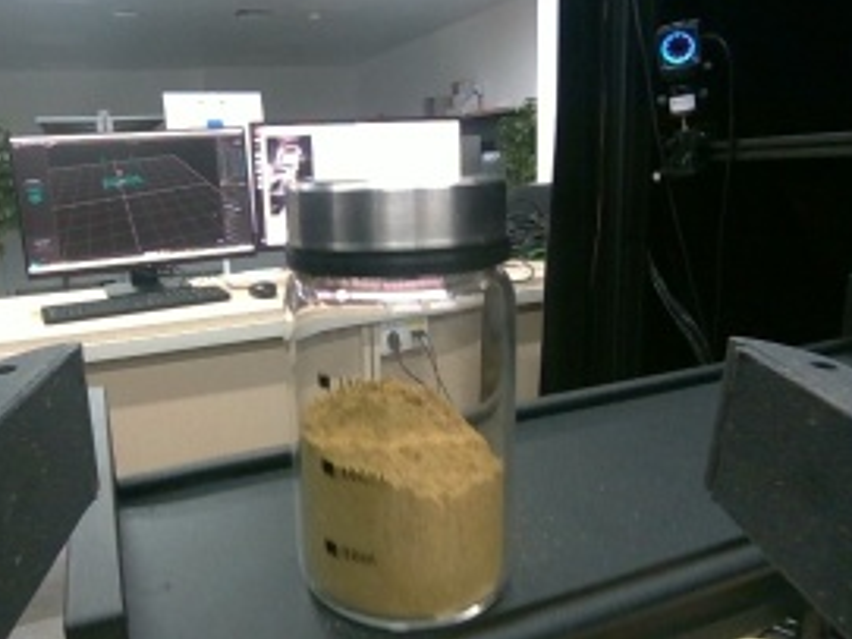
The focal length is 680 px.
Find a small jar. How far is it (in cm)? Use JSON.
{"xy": [397, 300], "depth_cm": 15.4}
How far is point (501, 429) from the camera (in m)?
0.169
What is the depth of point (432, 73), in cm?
567.3
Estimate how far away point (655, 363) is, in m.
1.361
